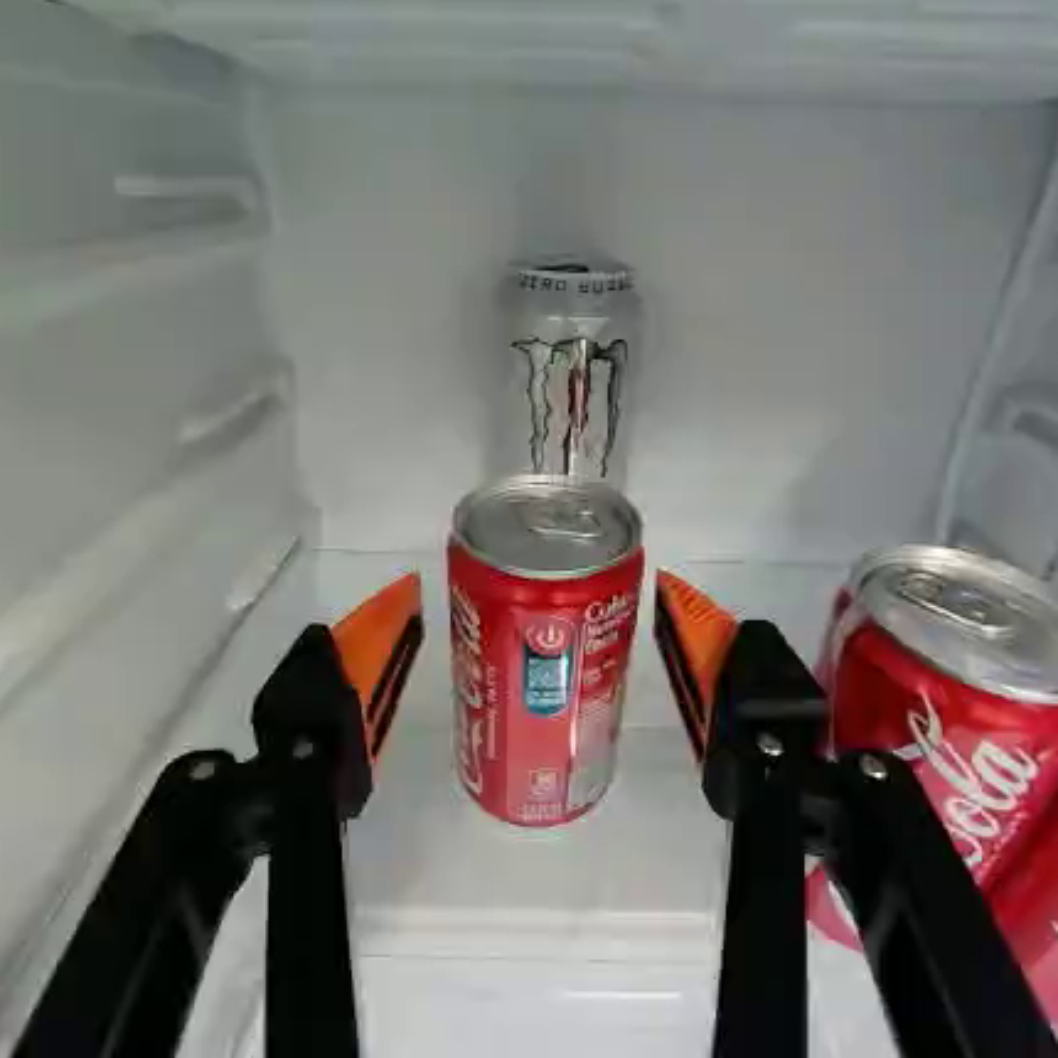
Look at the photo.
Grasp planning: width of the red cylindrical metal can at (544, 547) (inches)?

1.9 inches

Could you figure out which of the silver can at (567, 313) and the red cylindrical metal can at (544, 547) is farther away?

the silver can

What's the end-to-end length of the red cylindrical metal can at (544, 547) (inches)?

4.3 inches

